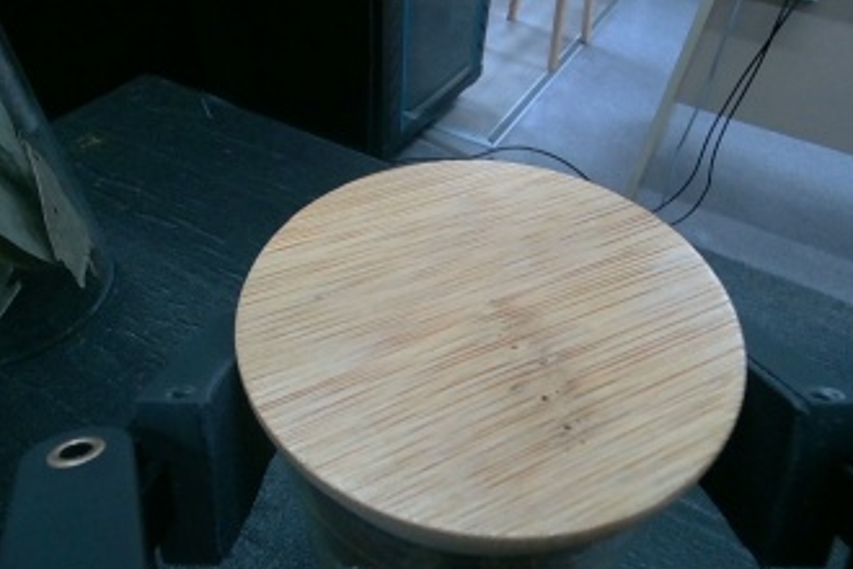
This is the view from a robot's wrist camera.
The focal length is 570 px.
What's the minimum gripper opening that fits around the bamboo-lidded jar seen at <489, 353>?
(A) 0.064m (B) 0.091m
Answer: A
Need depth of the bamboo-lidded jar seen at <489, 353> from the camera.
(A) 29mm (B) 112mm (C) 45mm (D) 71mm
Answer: D
